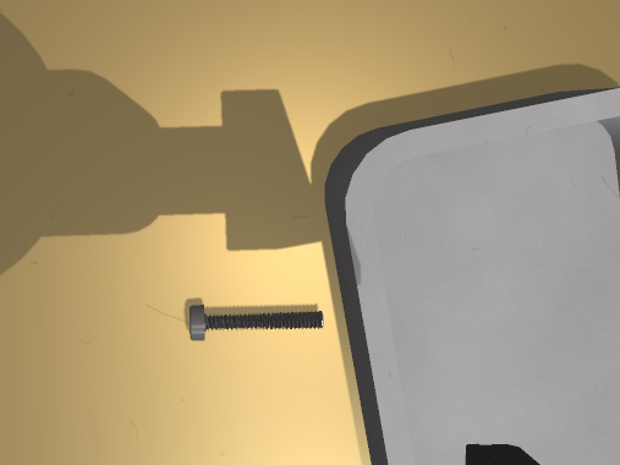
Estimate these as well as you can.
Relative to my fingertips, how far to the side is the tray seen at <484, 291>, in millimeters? Roughly 95 mm to the right for the tray seen at <484, 291>.
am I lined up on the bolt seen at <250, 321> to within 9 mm No
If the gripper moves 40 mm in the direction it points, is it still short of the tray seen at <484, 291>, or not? Yes
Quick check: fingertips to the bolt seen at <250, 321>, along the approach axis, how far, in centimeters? It's 9.8 cm.
